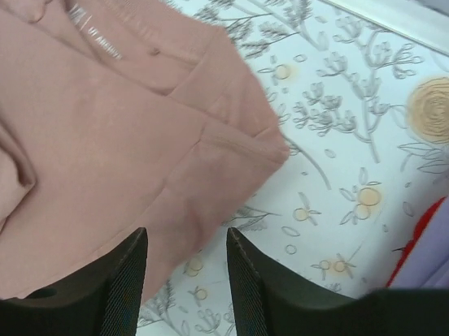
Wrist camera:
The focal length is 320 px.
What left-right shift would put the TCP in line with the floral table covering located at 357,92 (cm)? Roughly 10.3 cm to the right for the floral table covering located at 357,92.
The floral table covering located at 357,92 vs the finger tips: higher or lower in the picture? The floral table covering located at 357,92 is higher in the picture.
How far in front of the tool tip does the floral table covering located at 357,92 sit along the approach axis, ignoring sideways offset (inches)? 3.5 in in the pointing direction.
